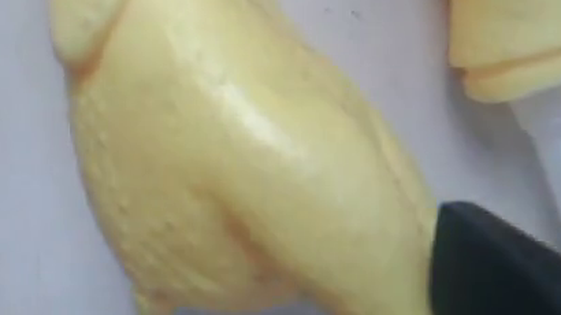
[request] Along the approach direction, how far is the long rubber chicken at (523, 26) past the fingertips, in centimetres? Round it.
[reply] 10 centimetres
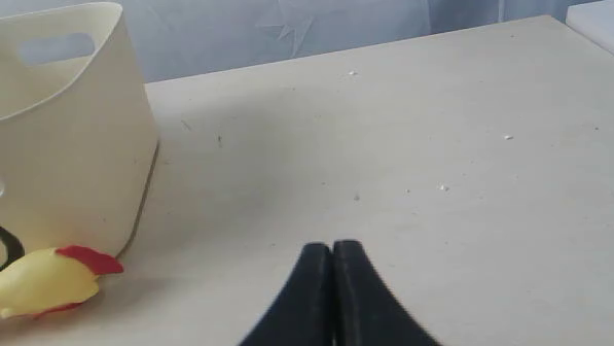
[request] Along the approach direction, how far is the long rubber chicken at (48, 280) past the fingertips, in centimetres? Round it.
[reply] 19 centimetres
